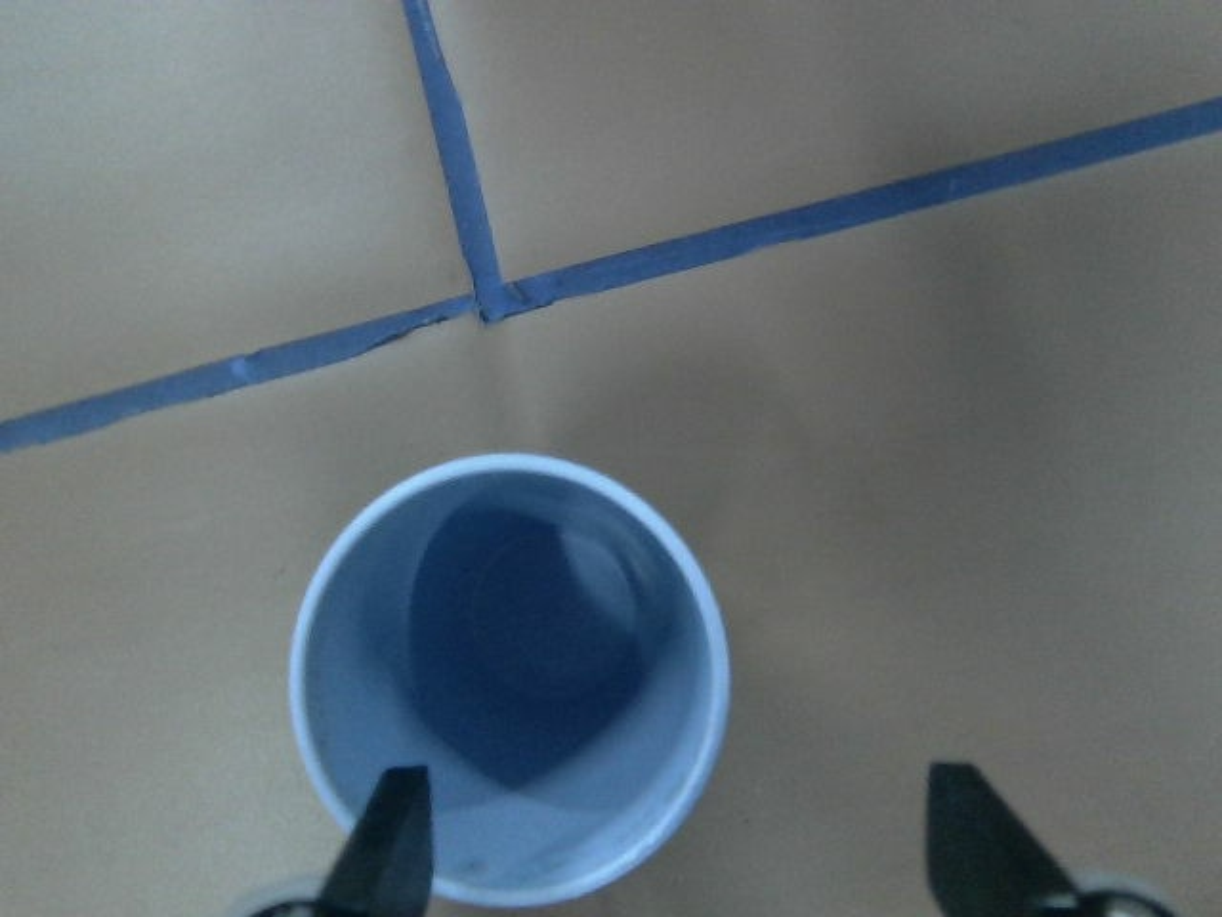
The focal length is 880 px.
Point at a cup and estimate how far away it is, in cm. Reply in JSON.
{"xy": [510, 631], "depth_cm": 25.6}
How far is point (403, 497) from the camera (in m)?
0.160
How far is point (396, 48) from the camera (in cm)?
26.7
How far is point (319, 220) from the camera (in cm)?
26.6
